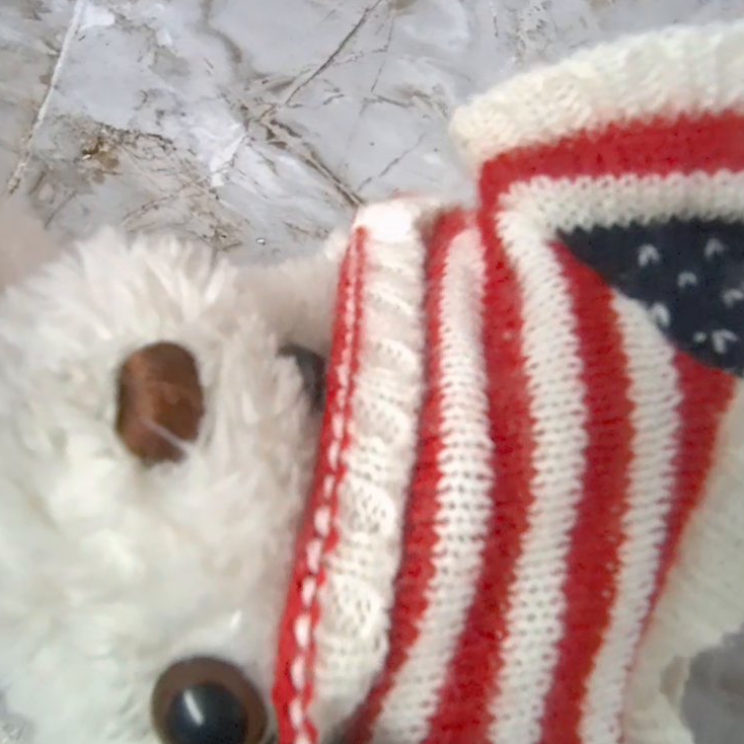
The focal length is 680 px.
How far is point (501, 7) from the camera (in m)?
0.339
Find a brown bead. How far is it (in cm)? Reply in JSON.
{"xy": [168, 424], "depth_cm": 8.8}
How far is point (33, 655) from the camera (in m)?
0.096
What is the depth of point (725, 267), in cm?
9.6
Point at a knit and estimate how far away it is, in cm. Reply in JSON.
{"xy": [594, 445], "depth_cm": 9.2}
